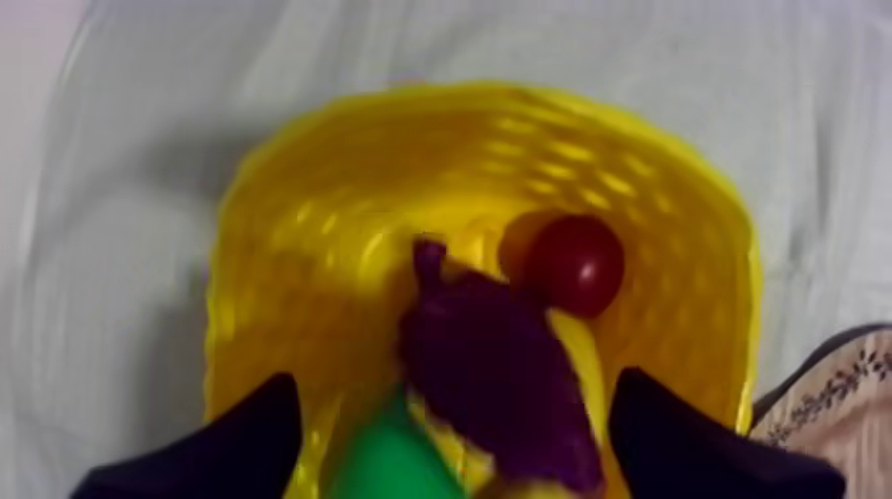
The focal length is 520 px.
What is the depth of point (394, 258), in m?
0.260
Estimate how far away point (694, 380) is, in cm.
18.8
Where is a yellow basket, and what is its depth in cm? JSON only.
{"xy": [333, 199], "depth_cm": 21.6}
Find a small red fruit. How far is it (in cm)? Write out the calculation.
Position in the image: (576, 263)
Edge pixels: (532, 240), (619, 286)
Size in the image = √((619 − 532)² + (286 − 240)²) = 98 px
Physical size ≈ 4.8 cm
Distance from the camera = focal length × physical size / size in the image = 520 × 4.8 / 98 = 25.5 cm
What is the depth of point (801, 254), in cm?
27.8
